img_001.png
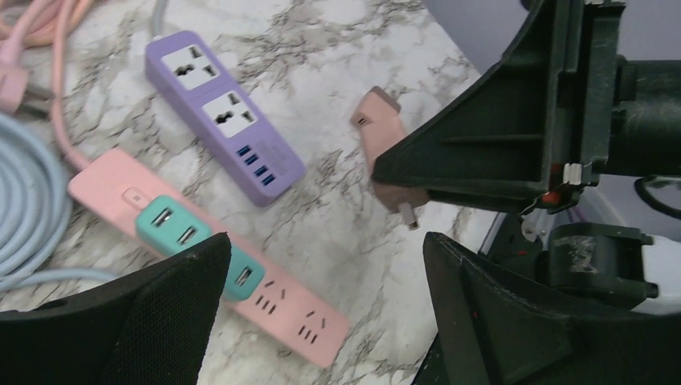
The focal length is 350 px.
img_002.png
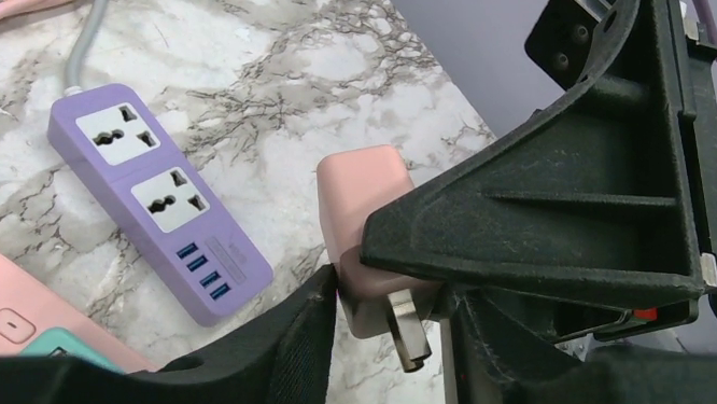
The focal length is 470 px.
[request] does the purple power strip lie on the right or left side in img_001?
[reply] left
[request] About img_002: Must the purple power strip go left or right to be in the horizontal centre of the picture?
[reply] right
